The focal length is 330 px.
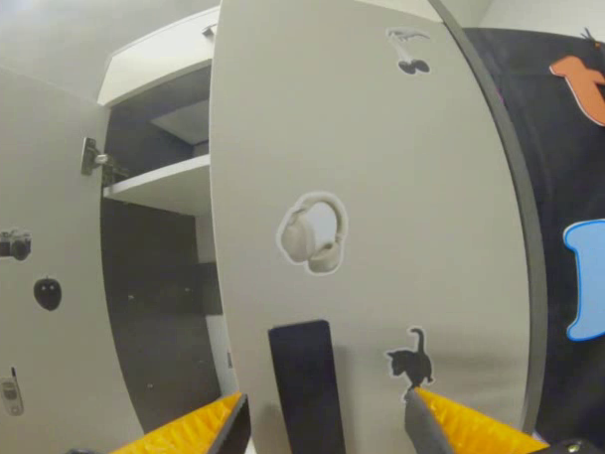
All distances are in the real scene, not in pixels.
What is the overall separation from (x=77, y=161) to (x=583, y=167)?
0.964 meters

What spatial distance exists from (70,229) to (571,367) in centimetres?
98.3

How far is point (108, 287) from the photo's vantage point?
0.393 m

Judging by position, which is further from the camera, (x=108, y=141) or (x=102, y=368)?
(x=108, y=141)

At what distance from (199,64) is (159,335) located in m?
0.491

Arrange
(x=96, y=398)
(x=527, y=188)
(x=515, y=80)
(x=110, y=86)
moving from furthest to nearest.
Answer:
(x=515, y=80)
(x=110, y=86)
(x=96, y=398)
(x=527, y=188)

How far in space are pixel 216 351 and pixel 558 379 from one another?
2.622 ft

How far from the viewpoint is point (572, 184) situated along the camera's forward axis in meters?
0.518

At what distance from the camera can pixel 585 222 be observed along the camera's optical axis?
49.5 cm

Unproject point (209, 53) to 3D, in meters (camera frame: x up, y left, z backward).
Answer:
(0.281, 0.132, -0.372)

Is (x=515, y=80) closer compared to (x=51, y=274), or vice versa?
(x=51, y=274)

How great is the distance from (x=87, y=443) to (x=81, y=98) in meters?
0.535

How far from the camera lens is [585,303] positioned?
18.49 inches

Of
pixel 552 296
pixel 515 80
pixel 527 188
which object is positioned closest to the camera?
pixel 527 188

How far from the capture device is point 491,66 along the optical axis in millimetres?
637

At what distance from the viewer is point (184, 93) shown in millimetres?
447

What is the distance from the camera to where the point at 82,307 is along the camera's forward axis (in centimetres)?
32.9

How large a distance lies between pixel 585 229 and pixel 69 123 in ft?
3.180

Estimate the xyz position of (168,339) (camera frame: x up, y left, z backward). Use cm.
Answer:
(-22.0, 24.4, -50.1)

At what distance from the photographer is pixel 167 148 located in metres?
0.599

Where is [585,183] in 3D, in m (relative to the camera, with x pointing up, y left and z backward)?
(0.142, -0.632, -0.503)

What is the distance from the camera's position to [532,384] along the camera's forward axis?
0.212m

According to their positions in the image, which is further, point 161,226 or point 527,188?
point 161,226
